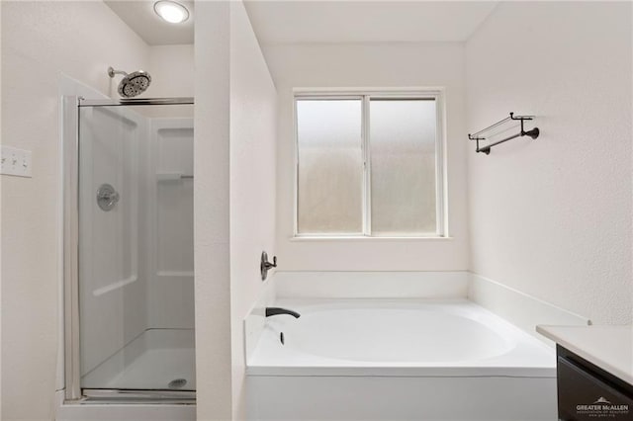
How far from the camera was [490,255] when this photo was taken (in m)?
2.02

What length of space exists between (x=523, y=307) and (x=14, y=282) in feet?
7.89

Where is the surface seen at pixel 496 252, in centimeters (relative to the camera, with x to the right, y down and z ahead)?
(112, 26, 195)

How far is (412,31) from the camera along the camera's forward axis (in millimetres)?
2195

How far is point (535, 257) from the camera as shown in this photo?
1.58 meters

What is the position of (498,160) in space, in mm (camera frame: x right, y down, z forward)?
(1097, -300, 1881)

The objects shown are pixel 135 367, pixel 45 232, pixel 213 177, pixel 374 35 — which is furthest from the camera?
pixel 374 35

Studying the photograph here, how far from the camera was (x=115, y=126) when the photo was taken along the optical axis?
1728mm

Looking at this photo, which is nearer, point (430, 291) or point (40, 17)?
point (40, 17)

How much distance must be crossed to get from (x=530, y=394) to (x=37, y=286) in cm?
217

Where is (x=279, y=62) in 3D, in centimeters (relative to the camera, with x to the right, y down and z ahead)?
(-28, -110, 234)

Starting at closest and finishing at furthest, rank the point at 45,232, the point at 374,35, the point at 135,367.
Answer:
the point at 45,232 < the point at 135,367 < the point at 374,35

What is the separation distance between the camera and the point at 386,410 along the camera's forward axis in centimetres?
129

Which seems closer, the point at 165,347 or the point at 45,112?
the point at 45,112

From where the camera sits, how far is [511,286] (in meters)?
1.79

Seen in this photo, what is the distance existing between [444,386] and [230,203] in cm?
113

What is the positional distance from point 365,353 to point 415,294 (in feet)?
1.89

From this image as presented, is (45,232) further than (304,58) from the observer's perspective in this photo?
No

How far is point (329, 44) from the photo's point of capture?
2.33 meters

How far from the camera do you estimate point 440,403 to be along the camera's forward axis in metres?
1.28

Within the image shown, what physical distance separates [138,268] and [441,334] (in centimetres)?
197

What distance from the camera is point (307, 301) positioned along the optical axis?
223 cm

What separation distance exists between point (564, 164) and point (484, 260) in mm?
902
